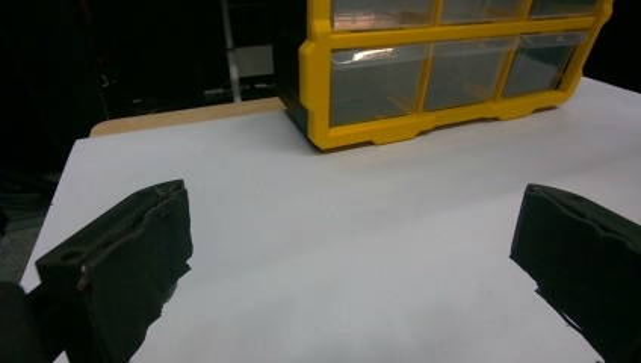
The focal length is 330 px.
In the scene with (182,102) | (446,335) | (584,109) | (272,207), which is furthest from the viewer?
(182,102)

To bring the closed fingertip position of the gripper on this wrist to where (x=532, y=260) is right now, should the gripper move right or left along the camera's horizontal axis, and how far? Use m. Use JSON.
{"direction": "right", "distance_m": 0.047}

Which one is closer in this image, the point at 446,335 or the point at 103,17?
the point at 446,335

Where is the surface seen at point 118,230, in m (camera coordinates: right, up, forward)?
(-0.039, -0.009, 0.063)

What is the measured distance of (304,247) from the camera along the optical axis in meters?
0.25

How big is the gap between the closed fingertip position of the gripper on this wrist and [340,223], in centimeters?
16.3

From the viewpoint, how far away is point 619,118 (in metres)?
0.45

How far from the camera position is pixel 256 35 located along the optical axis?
1.60 m

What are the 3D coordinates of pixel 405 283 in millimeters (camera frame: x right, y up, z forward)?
(58, -70, 225)

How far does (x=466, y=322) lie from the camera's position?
201 millimetres

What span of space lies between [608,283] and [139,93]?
1884 millimetres

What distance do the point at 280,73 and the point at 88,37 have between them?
4.038ft

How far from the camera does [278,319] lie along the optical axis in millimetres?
202

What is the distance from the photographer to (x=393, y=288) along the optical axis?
0.727 ft

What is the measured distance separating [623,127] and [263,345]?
517 mm

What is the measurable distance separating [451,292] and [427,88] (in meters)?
0.24

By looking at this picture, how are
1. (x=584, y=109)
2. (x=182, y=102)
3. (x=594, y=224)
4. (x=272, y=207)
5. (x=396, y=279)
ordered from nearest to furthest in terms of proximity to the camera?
(x=594, y=224) → (x=396, y=279) → (x=272, y=207) → (x=584, y=109) → (x=182, y=102)

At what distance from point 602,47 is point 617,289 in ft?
4.84

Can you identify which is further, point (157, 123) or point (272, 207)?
point (157, 123)

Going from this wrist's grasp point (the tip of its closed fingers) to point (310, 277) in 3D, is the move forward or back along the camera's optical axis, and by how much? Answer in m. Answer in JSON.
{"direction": "forward", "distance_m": 0.115}

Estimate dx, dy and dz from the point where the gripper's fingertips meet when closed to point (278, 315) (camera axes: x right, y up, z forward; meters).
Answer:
(-0.036, -0.076, 0.091)

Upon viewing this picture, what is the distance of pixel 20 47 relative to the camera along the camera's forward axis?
1143 millimetres

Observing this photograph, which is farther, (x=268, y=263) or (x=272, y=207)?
(x=272, y=207)

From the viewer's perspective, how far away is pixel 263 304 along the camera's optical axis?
211 millimetres

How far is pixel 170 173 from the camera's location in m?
0.33

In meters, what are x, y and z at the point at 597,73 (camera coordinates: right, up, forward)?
(0.975, 0.382, 1.145)

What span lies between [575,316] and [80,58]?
1575 millimetres
